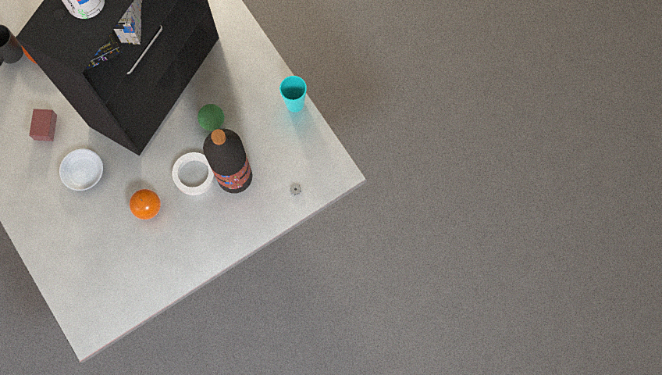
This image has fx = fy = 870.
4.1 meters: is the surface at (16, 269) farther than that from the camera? No
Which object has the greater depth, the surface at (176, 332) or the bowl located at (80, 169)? The surface at (176, 332)
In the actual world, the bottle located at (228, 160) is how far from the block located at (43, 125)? 0.55 meters
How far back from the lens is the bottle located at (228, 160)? 1.92 meters
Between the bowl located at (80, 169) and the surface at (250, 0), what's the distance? 1.07 meters
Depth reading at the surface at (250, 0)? 2.98 meters
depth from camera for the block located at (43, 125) 2.16 meters
